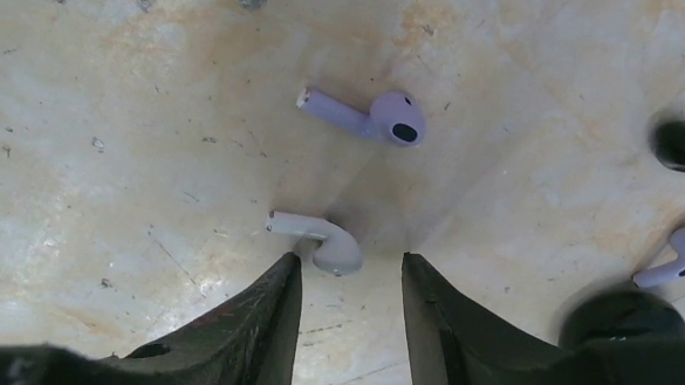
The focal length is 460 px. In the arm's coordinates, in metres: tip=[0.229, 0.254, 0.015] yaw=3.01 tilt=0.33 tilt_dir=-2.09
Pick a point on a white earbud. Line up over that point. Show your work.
White earbud: pixel (338, 256)
Going straight down, the gripper lands at: (354, 261)
Error right in the image ≈ -0.005 m
Error up in the image ≈ 0.004 m
Image right, in the arm's axes = (cos(yaw), sin(yaw)) = (cos(3.01), sin(3.01)) = (-0.991, 0.131)
Image up, in the arm's axes = (-sin(yaw), cos(yaw)) = (-0.131, -0.991)
Move = error right * image right + error up * image up = -0.005 * (-0.991, 0.131) + 0.004 * (-0.131, -0.991) = (0.004, -0.005) m
New position = tip + move = (0.229, 0.254) + (0.004, -0.005) = (0.233, 0.249) m
Distance to move = sqrt(0.004^2 + (-0.005)^2) = 0.006 m
Lined up already (within 0.02 m)? 0.006 < 0.02, so yes
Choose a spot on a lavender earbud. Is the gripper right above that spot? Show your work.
Lavender earbud: pixel (394, 119)
Going straight down, the gripper lands at: (354, 261)
Error right in the image ≈ 0.008 m
Error up in the image ≈ 0.055 m
Image right, in the arm's axes = (cos(yaw), sin(yaw)) = (cos(3.01), sin(3.01)) = (-0.991, 0.131)
Image up, in the arm's axes = (-sin(yaw), cos(yaw)) = (-0.131, -0.991)
Move = error right * image right + error up * image up = 0.008 * (-0.991, 0.131) + 0.055 * (-0.131, -0.991) = (-0.015, -0.053) m
New position = tip + move = (0.229, 0.254) + (-0.015, -0.053) = (0.214, 0.201) m
Distance to move = sqrt((-0.015)^2 + (-0.053)^2) = 0.055 m
Lined up (within 0.02 m)? 0.055 >= 0.02, so no
